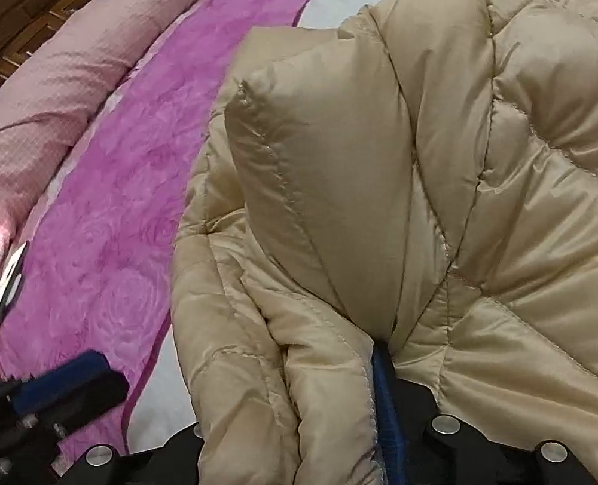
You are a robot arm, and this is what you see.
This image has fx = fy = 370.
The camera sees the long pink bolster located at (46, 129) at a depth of twenty-two inches.
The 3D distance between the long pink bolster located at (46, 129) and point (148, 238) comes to nineteen inches.
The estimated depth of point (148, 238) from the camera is thirteen inches.
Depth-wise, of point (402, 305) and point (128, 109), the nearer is point (402, 305).
